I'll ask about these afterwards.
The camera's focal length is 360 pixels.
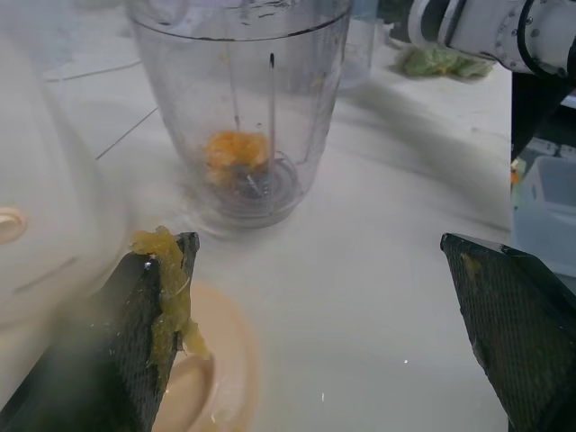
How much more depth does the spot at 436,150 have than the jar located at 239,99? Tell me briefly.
Depth difference is 18.3 cm.
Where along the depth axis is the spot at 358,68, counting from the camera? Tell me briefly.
42.3 cm or so.
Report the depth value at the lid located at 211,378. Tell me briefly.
Looks like 19.7 cm.
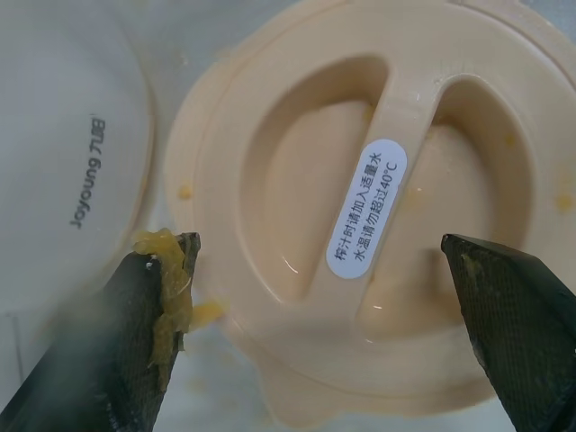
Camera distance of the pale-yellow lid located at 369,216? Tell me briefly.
The camera is 9.7 cm from the pale-yellow lid located at 369,216.
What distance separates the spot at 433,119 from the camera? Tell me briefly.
Maybe 10.6 cm.
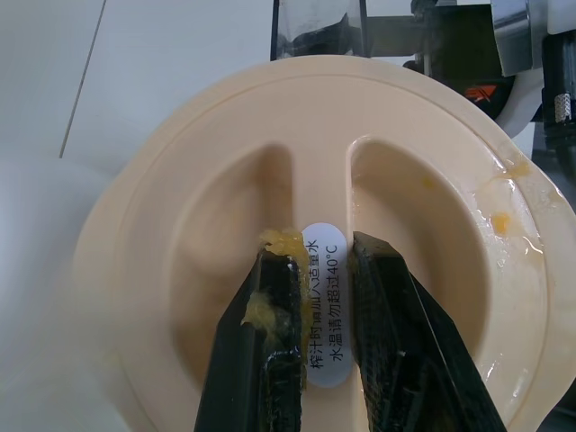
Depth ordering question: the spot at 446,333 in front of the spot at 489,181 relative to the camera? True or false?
True.
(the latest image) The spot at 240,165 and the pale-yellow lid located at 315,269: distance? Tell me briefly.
3.9 cm
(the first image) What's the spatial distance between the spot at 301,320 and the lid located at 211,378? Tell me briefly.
About 7.0 cm apart.
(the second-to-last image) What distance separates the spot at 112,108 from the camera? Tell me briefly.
Roughly 12.2 cm.
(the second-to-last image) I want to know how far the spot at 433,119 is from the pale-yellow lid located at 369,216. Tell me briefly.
My estimate is 3.7 cm.
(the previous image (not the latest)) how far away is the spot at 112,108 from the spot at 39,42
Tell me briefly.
About 2.7 cm, straight-line.
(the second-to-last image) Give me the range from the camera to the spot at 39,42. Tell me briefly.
Approximately 10.2 cm.
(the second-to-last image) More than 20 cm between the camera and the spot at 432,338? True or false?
False.
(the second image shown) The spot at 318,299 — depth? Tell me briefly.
That's 10.3 cm.
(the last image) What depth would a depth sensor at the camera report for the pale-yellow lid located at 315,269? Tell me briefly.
I'd estimate 9.4 cm.
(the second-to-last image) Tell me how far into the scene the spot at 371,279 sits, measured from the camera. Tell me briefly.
About 11.0 cm from the camera.
